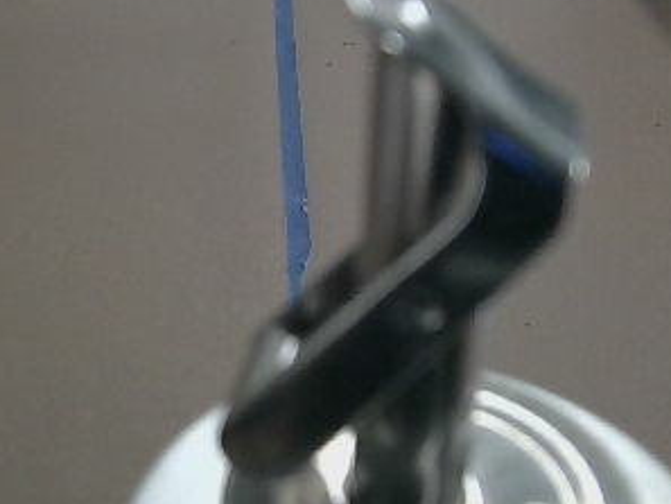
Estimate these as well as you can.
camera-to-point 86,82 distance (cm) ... 50.1
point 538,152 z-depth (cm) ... 13.4
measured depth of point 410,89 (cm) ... 13.7
